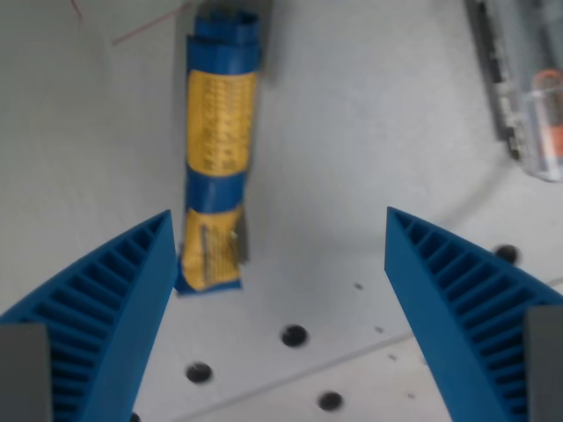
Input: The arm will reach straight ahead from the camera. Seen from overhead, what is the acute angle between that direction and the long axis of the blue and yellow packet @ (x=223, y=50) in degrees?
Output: 9 deg.
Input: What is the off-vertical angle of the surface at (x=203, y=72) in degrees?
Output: 52 deg.
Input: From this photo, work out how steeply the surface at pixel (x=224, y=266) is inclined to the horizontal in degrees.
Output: 29 deg.
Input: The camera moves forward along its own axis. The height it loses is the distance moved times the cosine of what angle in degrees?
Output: 25 deg.
